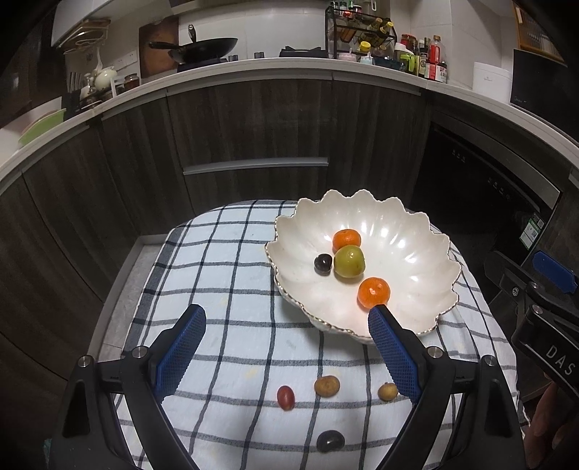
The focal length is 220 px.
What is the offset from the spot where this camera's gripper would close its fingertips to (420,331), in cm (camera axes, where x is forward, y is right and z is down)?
(6.1, 14.2, 5.6)

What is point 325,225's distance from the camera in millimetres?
385

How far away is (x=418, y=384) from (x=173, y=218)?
3.616 feet

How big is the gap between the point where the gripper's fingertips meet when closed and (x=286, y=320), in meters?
0.17

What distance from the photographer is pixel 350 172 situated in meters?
0.85

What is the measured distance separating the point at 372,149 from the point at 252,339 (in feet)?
2.67

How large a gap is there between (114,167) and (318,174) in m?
0.92

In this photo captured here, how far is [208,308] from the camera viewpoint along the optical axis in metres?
0.29

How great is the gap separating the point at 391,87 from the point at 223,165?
71.5cm

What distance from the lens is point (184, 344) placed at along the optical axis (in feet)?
0.27

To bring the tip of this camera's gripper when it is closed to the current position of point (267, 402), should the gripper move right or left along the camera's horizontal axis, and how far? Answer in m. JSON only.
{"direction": "left", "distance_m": 0.021}

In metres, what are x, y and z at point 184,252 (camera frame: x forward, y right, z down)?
(0.371, -0.184, 0.013)

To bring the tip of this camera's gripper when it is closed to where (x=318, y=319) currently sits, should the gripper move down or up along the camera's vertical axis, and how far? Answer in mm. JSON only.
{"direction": "down", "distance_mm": 37}

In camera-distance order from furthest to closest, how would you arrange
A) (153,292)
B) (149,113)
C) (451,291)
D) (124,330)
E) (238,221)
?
1. (124,330)
2. (149,113)
3. (238,221)
4. (153,292)
5. (451,291)

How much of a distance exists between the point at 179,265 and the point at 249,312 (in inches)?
6.14

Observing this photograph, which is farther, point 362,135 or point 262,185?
point 262,185

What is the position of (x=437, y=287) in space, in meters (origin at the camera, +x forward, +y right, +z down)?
(0.265, 0.219, 0.060)

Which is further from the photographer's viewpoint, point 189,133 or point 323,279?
point 189,133

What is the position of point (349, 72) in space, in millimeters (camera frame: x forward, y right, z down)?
(566, 214, -590)

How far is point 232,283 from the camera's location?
32.7 cm

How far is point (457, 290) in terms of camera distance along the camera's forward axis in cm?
29.1

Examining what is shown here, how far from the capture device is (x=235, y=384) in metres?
0.22

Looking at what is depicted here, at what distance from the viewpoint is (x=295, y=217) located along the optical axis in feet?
1.18

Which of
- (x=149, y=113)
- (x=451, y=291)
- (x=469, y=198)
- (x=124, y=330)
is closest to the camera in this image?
(x=451, y=291)

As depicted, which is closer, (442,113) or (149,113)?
(442,113)

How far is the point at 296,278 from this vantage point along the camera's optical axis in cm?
31.5

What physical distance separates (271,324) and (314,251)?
0.468ft
